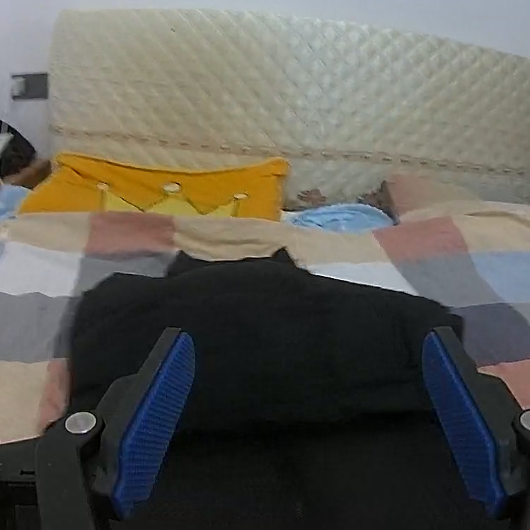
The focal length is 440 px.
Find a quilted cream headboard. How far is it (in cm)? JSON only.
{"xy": [160, 88], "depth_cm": 106.7}
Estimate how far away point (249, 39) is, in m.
1.054
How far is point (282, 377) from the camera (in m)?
0.412
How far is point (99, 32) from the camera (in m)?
1.004
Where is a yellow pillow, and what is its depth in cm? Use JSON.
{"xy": [82, 184], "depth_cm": 93.5}
